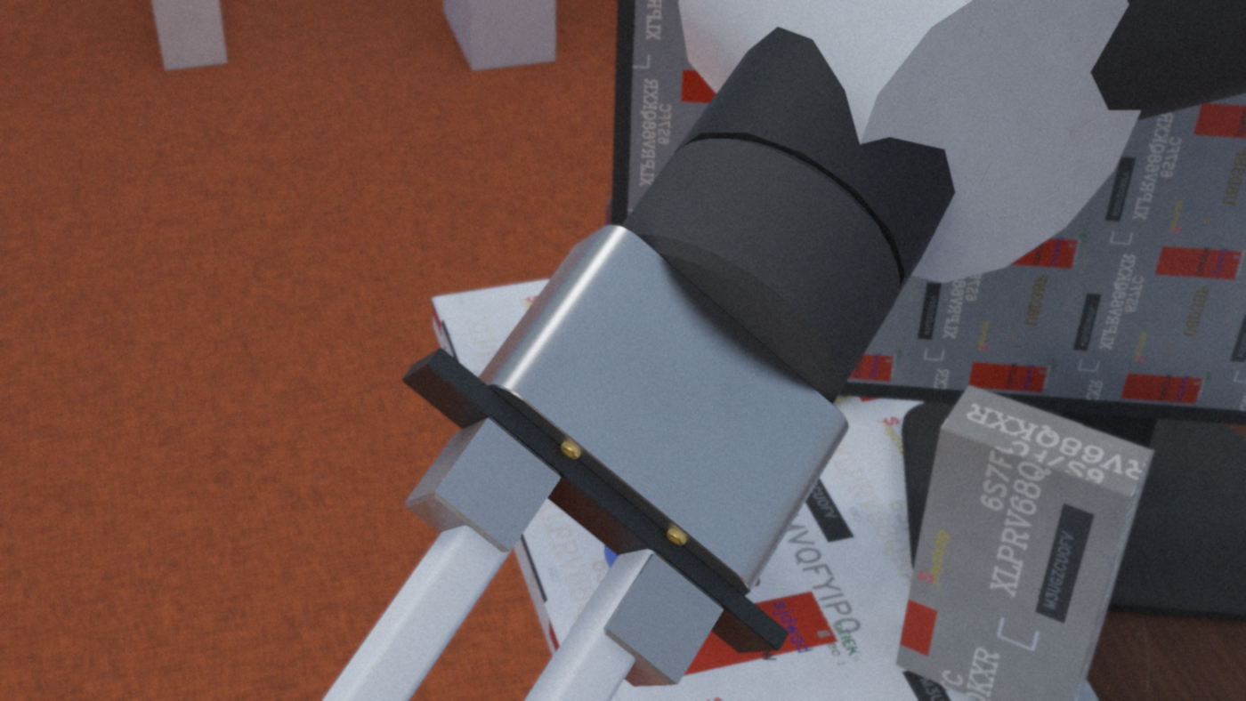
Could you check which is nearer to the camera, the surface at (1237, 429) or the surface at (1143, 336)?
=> surface at (1143, 336)
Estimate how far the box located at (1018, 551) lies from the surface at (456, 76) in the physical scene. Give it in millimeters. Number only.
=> 2612
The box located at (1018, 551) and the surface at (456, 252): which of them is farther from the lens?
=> surface at (456, 252)
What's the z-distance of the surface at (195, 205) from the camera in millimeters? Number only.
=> 2912
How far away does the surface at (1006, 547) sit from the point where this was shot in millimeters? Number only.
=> 826
